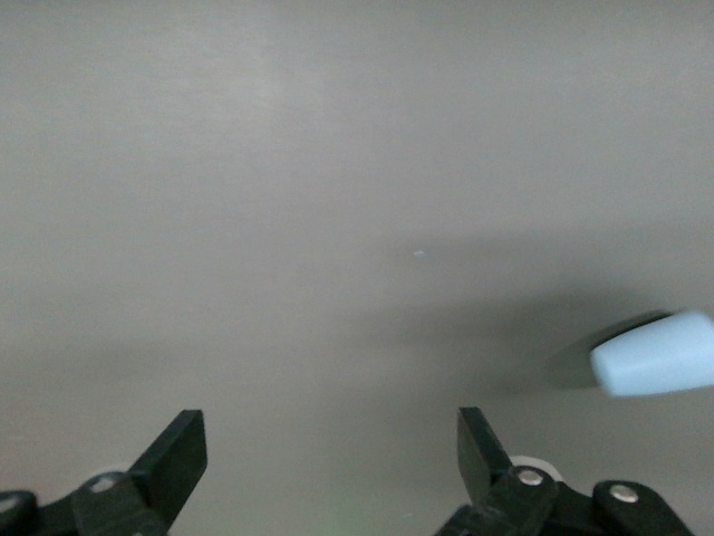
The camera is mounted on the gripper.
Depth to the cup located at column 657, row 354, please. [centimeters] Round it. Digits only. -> 43
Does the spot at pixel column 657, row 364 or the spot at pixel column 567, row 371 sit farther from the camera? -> spot at pixel column 567, row 371
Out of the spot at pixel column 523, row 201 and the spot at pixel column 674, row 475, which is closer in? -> spot at pixel column 523, row 201
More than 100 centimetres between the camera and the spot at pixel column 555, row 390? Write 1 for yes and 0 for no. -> 0
